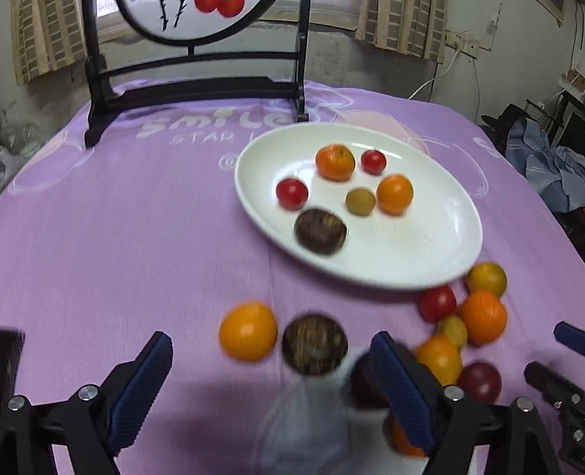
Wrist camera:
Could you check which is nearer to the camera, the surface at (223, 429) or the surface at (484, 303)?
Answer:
The surface at (223, 429).
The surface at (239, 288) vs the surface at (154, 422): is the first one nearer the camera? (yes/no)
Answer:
No.
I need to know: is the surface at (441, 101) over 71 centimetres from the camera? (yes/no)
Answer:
Yes.
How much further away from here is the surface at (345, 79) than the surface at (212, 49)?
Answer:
14.7 centimetres.
